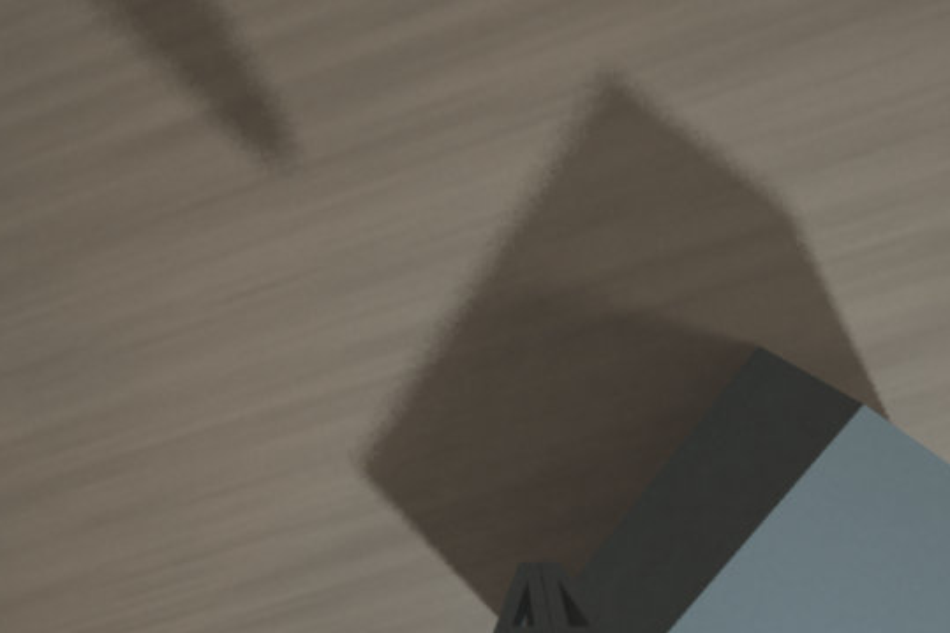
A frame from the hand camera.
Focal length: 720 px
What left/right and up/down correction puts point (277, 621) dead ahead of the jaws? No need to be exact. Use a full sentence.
In the wrist camera view, aligning the jaws with point (277, 621) takes a move of 68 mm left and 50 mm down.
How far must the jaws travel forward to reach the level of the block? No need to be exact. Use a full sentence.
Projected onto the approach axis, the distance from the fingertips to the block comes to 12 mm.
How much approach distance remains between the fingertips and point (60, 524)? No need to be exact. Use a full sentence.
Point (60, 524) lies ahead of the gripper tips, along the gripper axis, by 63 mm.
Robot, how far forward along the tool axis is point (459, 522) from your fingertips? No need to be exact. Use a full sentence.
Along the tool axis, point (459, 522) sits beyond the tool tip by 63 mm.
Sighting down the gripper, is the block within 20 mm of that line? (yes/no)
no
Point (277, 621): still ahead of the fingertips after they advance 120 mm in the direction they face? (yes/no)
no
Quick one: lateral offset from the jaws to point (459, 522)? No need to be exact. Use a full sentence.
Taken left-right from the claw, point (459, 522) is located 16 mm left.
